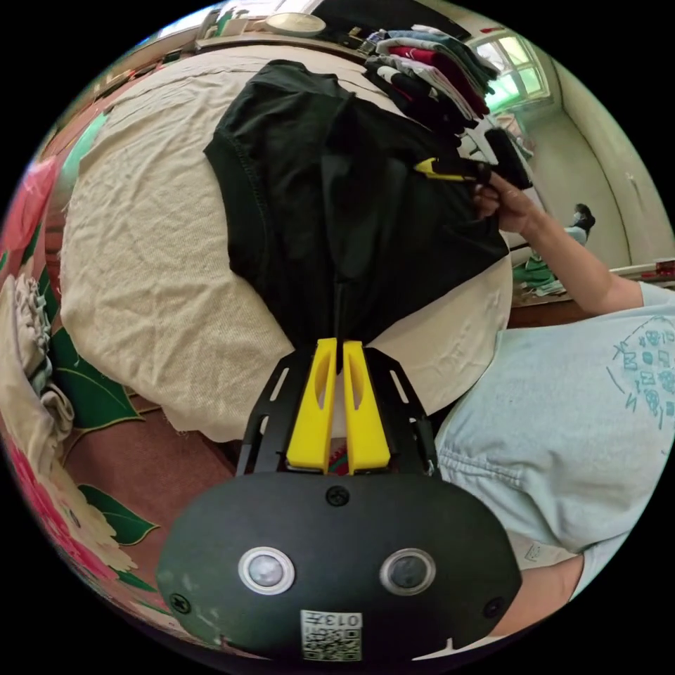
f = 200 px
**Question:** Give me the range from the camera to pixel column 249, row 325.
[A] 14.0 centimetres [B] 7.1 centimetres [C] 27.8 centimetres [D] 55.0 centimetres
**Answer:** [A]

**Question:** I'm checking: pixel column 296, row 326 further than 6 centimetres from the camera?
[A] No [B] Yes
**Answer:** [B]

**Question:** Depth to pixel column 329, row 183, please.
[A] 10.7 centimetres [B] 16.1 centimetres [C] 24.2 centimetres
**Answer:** [B]

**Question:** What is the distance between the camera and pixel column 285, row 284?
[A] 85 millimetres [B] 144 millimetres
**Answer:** [B]

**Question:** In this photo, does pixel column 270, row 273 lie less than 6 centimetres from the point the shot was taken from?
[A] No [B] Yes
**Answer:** [A]

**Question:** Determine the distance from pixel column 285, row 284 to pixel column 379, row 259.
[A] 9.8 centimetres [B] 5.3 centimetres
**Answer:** [A]

